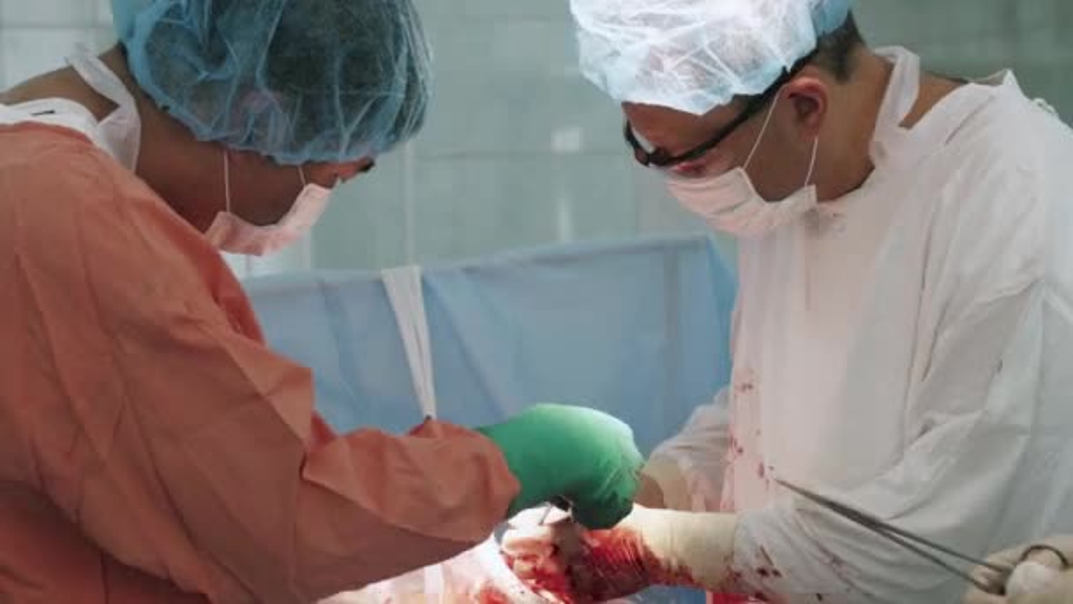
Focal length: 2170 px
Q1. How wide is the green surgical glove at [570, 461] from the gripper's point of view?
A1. Approximately 0.09 meters

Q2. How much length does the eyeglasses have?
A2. Approximately 0.16 meters

